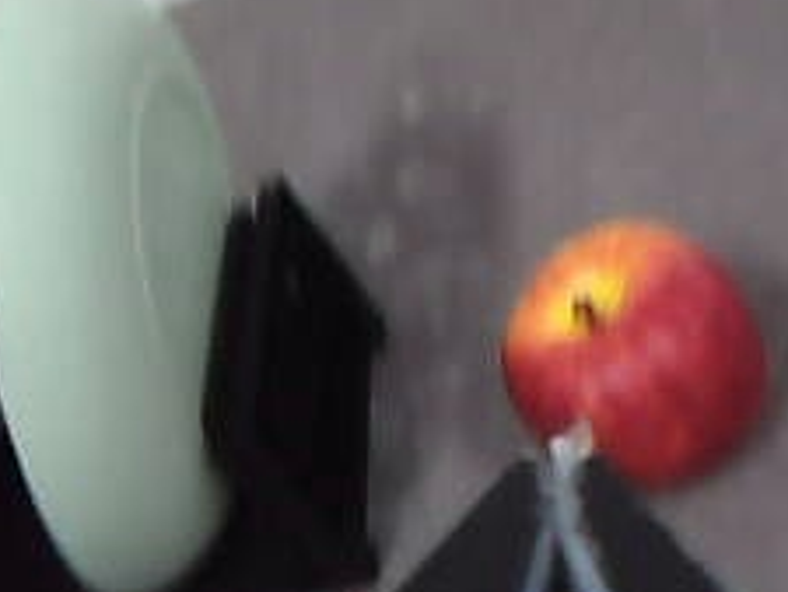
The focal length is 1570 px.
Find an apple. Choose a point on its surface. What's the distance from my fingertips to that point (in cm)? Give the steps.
Where the fingertips would meet: at (562, 496), depth ≈ 13.4 cm
Apple: at (632, 338), depth ≈ 42.7 cm
Forward = object depth - fingertip depth = 42.7 - 13.4 = 29.3 cm
Right of the fingertips ≈ 1.9 cm
Down from the fingertips ≈ 1.4 cm
Straight-line distance = √(forward² + right² + down²) = √(29.3² + 1.9² + 1.4²) = 29.4 cm
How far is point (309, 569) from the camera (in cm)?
47.4
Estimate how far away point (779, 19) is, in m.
0.61
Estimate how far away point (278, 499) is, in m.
0.45
